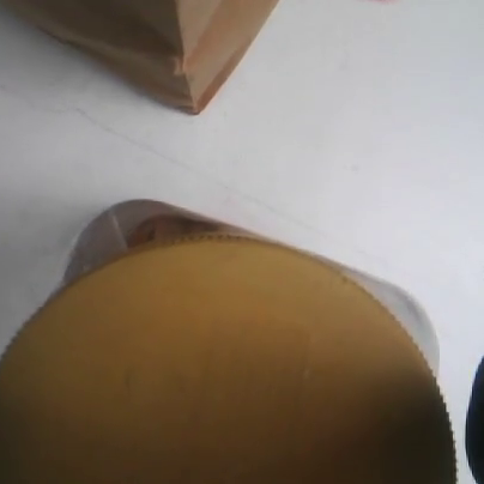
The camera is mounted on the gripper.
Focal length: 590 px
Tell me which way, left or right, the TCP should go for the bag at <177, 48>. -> Left.
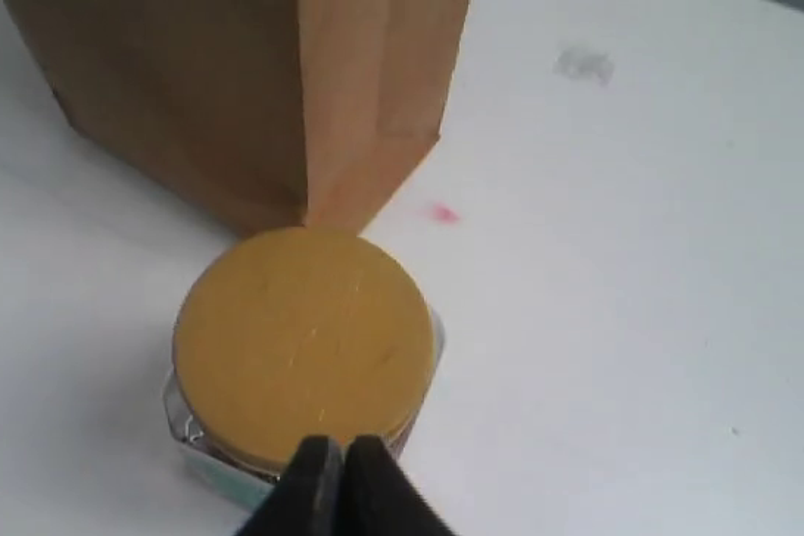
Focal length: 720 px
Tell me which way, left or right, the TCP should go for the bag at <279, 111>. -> Left.
